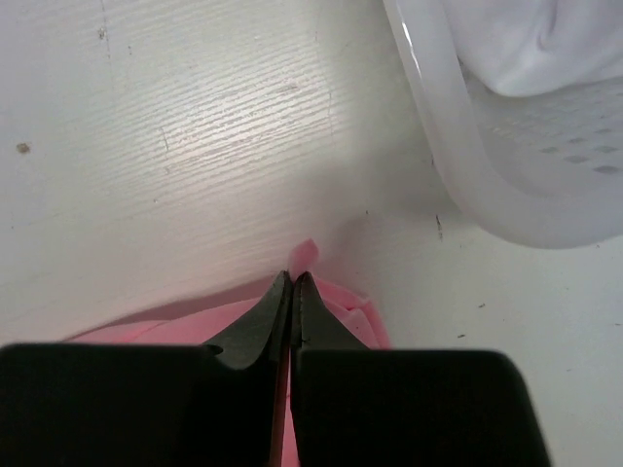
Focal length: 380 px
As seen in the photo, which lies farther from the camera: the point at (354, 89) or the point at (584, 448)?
The point at (584, 448).

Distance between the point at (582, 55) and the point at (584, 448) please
~9.5 inches.

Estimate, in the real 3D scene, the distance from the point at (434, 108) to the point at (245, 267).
~5.7 inches.

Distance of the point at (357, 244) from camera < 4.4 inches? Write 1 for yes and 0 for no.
0

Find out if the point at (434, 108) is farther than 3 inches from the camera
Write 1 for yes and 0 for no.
1

